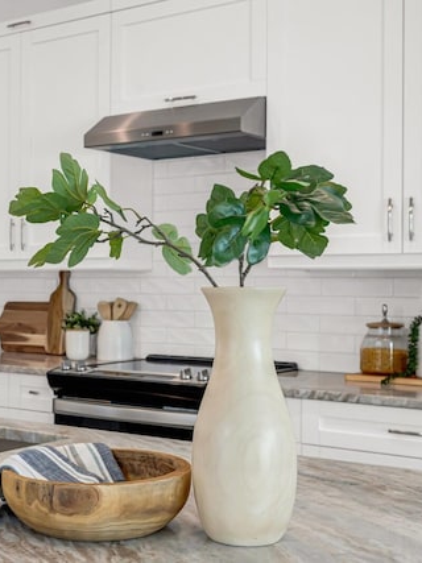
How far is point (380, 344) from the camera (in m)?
3.457
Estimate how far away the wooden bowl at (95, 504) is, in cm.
129.4
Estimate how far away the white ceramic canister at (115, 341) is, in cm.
427.5
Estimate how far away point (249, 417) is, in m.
1.271
